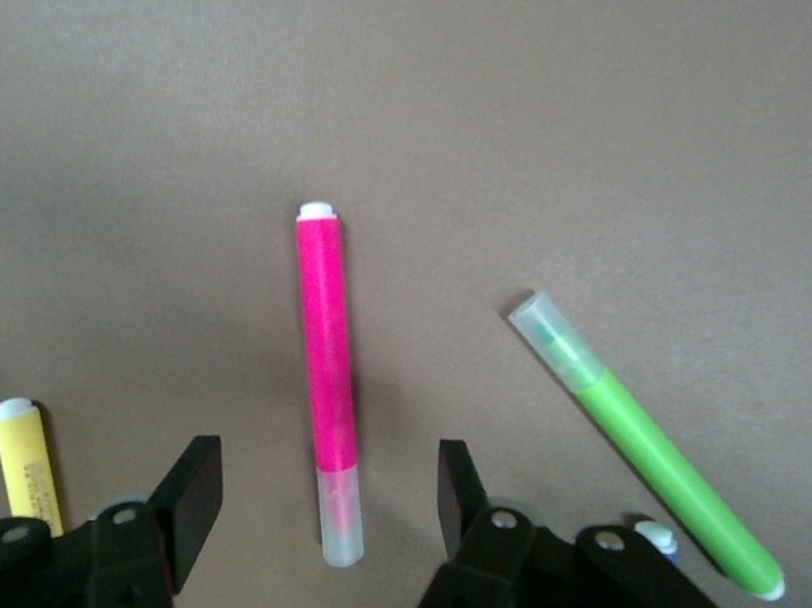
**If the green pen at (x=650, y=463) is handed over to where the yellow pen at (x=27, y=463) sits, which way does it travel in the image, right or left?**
left

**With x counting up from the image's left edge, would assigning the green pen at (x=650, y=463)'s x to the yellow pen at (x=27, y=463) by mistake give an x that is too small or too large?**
too large

